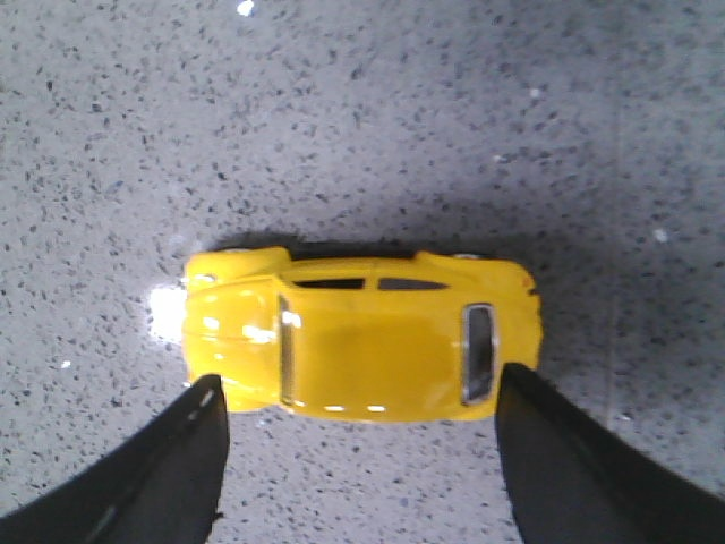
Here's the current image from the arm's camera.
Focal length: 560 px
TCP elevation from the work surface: 61 mm
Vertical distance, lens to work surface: 172 mm
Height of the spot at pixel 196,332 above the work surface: 21 mm
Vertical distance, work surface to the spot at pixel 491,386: 27 mm
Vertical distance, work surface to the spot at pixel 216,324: 23 mm
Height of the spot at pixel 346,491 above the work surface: 0 mm
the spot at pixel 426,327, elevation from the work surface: 33 mm
